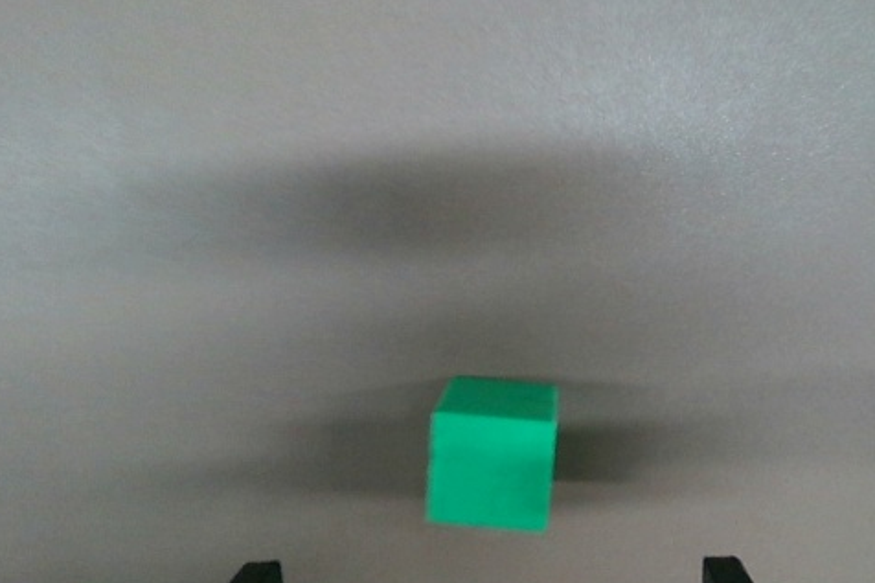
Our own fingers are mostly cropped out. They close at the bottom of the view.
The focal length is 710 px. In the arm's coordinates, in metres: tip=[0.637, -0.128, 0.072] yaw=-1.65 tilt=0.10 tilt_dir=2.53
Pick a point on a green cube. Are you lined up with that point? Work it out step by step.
Green cube: pixel (493, 427)
Spot straight below the gripper: (511, 481)
Gap right in the image: about -0.005 m
Gap up in the image: about 0.017 m
Image right, in the arm's axes = (cos(yaw), sin(yaw)) = (cos(-1.65), sin(-1.65)) = (-0.079, -0.997)
Image up, in the arm's axes = (-sin(yaw), cos(yaw)) = (0.997, -0.079)
Move = gap right * image right + gap up * image up = -0.005 * (-0.079, -0.997) + 0.017 * (0.997, -0.079) = (0.017, 0.004) m
Goal = tip + move = (0.637, -0.128) + (0.017, 0.004) = (0.654, -0.124) m
Distance to move = sqrt(0.017^2 + 0.004^2) = 0.017 m
Lined up (within 0.02 m)? 0.017 < 0.02, so yes
